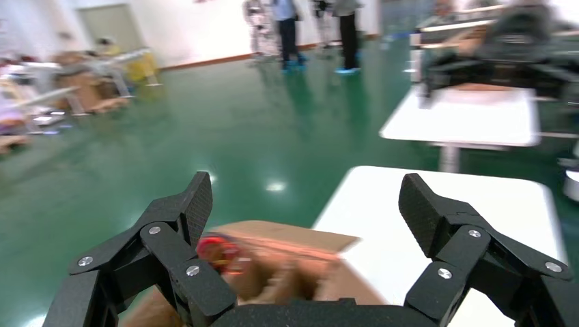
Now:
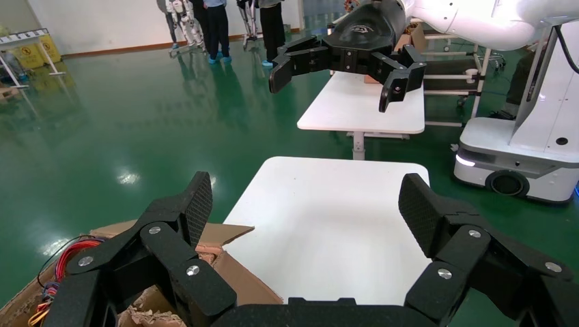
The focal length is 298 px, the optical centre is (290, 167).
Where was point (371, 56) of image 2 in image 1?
[526, 66]
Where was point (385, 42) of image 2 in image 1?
[540, 50]
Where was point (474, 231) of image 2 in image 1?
on the gripper
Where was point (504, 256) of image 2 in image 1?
on the gripper
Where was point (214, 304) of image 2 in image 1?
on the gripper
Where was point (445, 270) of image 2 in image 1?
on the gripper
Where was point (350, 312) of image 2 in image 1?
on the gripper
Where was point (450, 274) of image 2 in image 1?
on the gripper
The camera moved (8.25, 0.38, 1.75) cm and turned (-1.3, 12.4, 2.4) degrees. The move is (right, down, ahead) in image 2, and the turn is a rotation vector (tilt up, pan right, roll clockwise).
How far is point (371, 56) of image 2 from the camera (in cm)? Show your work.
Same point in image 1: (526, 66)
Lens distortion: small
With the camera's turn undone = (526, 66) rotated by (1.3, -12.4, -2.4) degrees = (433, 64)
Parallax in x = 433 − 371 = 62 px
Pixels from centre = 433 − 290 = 143 px
Depth = (focal length × move right − pixels from centre × move ahead) / parallax = (298 × 8.25 − 143 × 1.75) / 62 = (2458.5 − 250.25) / 62 = 2208.25 / 62 = 35.6 cm
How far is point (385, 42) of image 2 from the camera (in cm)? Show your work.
Same point in image 1: (540, 50)
Lens distortion: small
With the camera's turn undone = (540, 50) rotated by (1.3, -12.4, -2.4) degrees = (443, 51)
Parallax in x = 443 − 385 = 58 px
Pixels from centre = 443 − 290 = 153 px
Depth = (focal length × move right − pixels from centre × move ahead) / parallax = (298 × 8.25 − 153 × 1.75) / 58 = (2458.5 − 267.75) / 58 = 2190.75 / 58 = 37.8 cm
